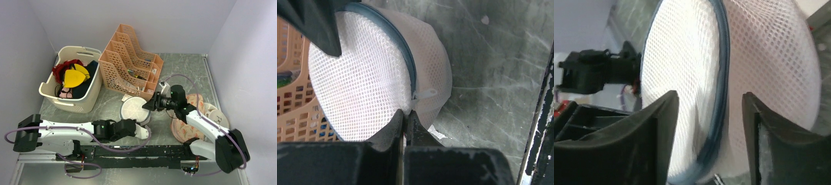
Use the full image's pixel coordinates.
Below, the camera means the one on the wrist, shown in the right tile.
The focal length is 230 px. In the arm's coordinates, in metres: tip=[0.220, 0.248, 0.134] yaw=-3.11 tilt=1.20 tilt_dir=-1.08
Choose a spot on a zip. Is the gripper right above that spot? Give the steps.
Zip: at (723, 48)
Spot straight below the gripper: (710, 96)
Offset right in the picture: about 0.020 m
Offset up in the picture: about 0.028 m
Picture right, in the arm's axes = (cos(yaw), sin(yaw)) = (cos(-3.11), sin(-3.11)) = (-1.000, -0.032)
Picture up, in the arm's axes = (-sin(yaw), cos(yaw)) = (0.032, -1.000)
Move = offset right * picture right + offset up * picture up = 0.020 * (-1.000, -0.032) + 0.028 * (0.032, -1.000) = (-0.019, -0.029) m
New position = tip + move = (0.220, 0.248) + (-0.019, -0.029) = (0.201, 0.219) m
Length of the move = sqrt((-0.019)^2 + (-0.029)^2) = 0.035 m
Lined up (within 0.02 m)? 0.035 >= 0.02, so no
